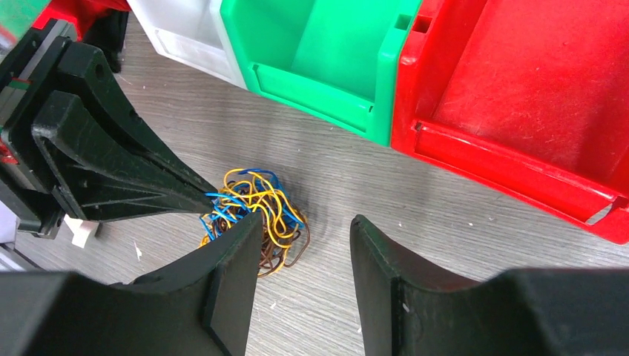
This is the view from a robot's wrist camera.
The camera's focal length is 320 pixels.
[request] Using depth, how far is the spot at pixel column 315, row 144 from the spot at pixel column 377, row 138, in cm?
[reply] 7.0 cm.
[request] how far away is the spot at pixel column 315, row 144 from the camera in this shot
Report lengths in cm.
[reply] 25.6 cm.
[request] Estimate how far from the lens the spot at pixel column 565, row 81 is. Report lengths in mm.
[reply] 177 mm.
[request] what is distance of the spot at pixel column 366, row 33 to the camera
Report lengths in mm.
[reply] 232 mm.
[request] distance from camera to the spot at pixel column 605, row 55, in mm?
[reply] 169 mm.
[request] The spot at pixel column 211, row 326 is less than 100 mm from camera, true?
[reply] Yes.
